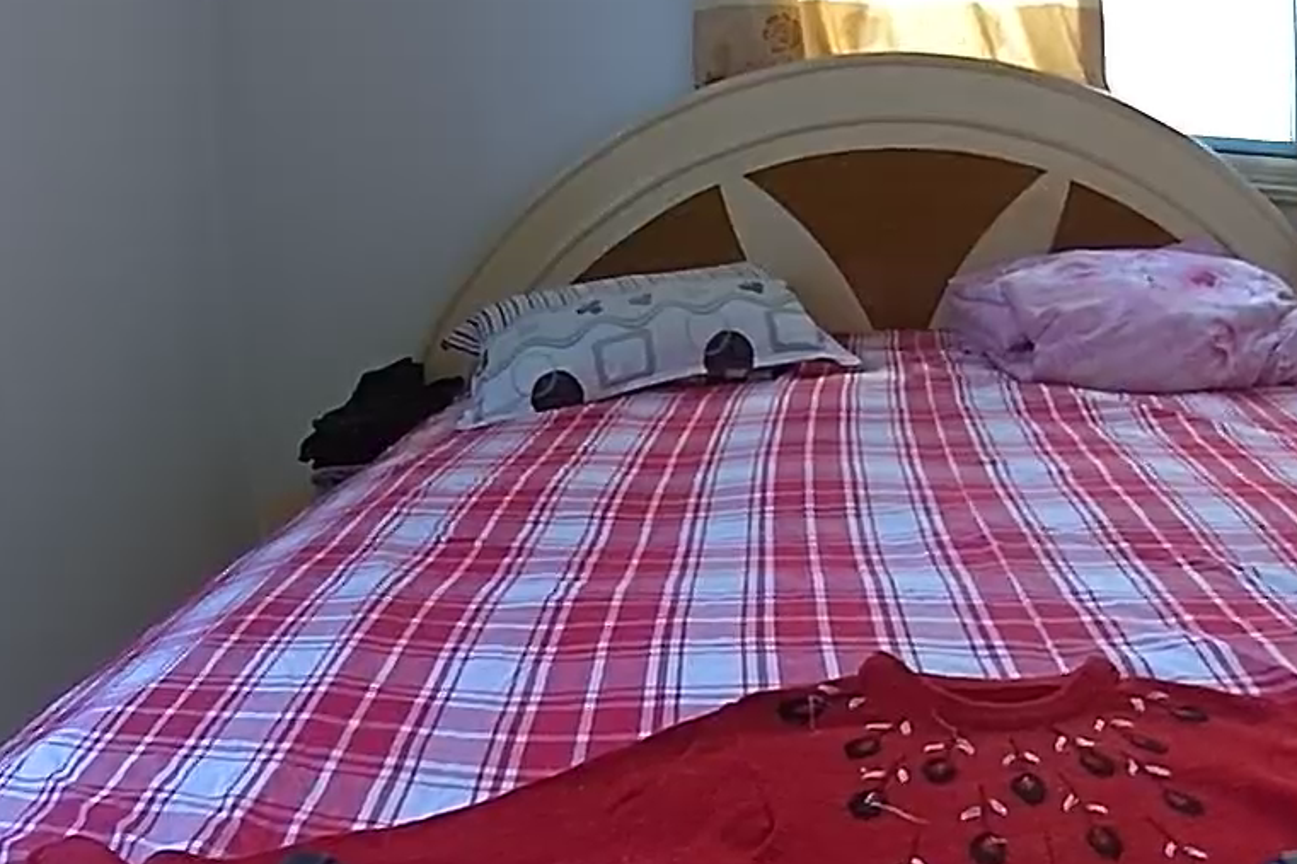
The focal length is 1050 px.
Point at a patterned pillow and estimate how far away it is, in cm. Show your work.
Location: (616, 336)
Opposite edges: (477, 361), (806, 312)
Span in pixels = sqrt((806 - 477)**2 + (361 - 312)**2) = 333 px
Actual span ~ 52.2 cm
Depth = focal length * actual span / span in pixels = 1050 * 52.2 / 333 = 164.6 cm
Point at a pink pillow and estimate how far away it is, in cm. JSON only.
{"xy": [1135, 321], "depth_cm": 150.8}
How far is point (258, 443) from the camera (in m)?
2.162
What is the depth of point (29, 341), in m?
1.366
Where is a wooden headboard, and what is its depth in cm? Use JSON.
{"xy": [851, 174], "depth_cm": 187.8}
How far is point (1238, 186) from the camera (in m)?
1.820
